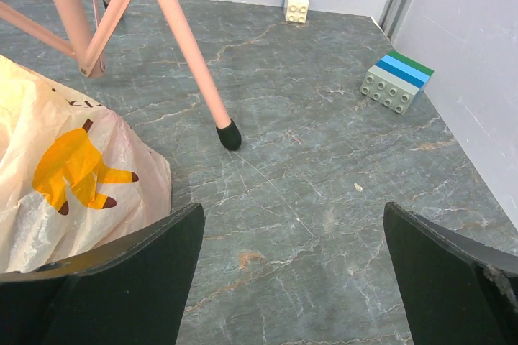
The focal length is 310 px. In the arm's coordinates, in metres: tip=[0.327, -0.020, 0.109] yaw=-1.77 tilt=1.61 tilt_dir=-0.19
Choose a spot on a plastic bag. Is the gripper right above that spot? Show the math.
Plastic bag: at (83, 179)
Going straight down, the gripper lands at: (270, 287)
Error right in the picture ≈ -0.115 m
Error up in the picture ≈ 0.026 m
Picture right, in the arm's axes = (cos(yaw), sin(yaw)) = (cos(-1.77), sin(-1.77)) = (-0.198, -0.980)
Picture up, in the arm's axes = (-sin(yaw), cos(yaw)) = (0.980, -0.198)
Move = error right × picture right + error up × picture up = -0.115 × (-0.198, -0.980) + 0.026 × (0.980, -0.198) = (0.048, 0.108) m
Target = tip + move = (0.327, -0.020) + (0.048, 0.108) = (0.375, 0.088) m
Distance to move = √(0.048² + 0.108²) = 0.118 m
Lined up (within 0.02 m)? 0.118 ≥ 0.02, so no
